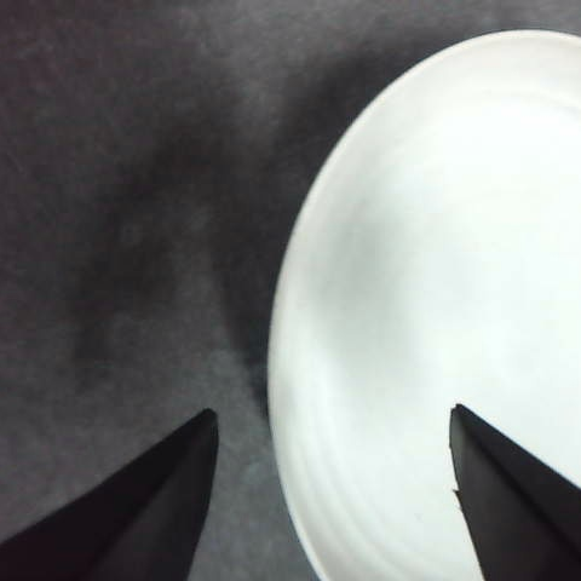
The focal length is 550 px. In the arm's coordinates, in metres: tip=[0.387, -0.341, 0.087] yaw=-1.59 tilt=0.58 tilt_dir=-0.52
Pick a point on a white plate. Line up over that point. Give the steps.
White plate: at (500, 254)
Where the gripper would land: (300, 411)
Error right in the picture: about 0.077 m
Error up in the picture: about 0.052 m
Picture right, in the arm's axes = (cos(yaw), sin(yaw)) = (cos(-1.59), sin(-1.59)) = (-0.019, -1.000)
Picture up, in the arm's axes = (-sin(yaw), cos(yaw)) = (1.000, -0.019)
Move = error right * picture right + error up * picture up = 0.077 * (-0.019, -1.000) + 0.052 * (1.000, -0.019) = (0.051, -0.078) m
Target = tip + move = (0.387, -0.341) + (0.051, -0.078) = (0.438, -0.419) m
Distance to move = sqrt(0.051^2 + (-0.078)^2) = 0.093 m
Lined up before the move (within 0.02 m)? 0.093 >= 0.02, so no
